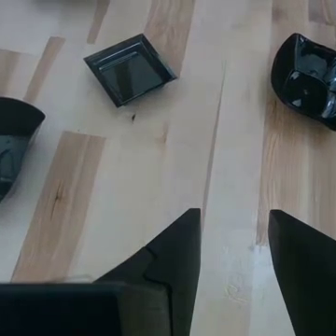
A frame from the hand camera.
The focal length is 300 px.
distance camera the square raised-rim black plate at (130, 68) 29 cm
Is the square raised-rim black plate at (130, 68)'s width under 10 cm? yes
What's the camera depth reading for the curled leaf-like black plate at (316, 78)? 29 cm
